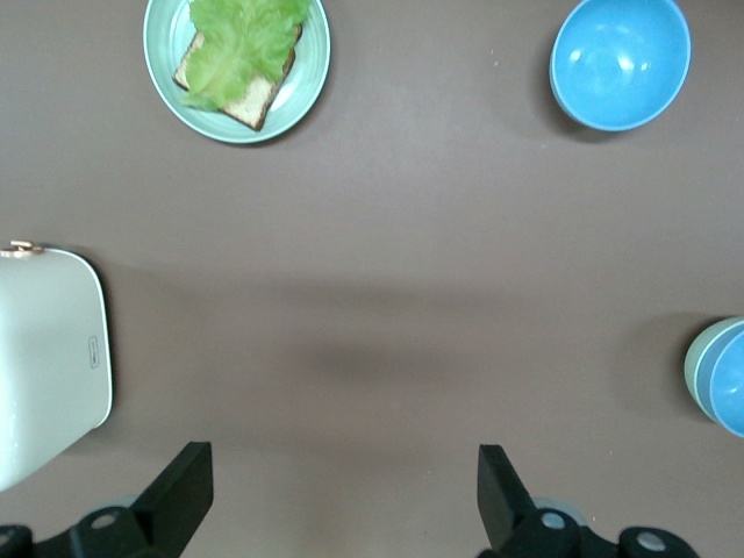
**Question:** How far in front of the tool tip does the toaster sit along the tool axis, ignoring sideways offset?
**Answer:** About 294 millimeters, forward only.

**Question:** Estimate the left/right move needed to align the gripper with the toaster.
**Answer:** My estimate is 321 millimeters left.

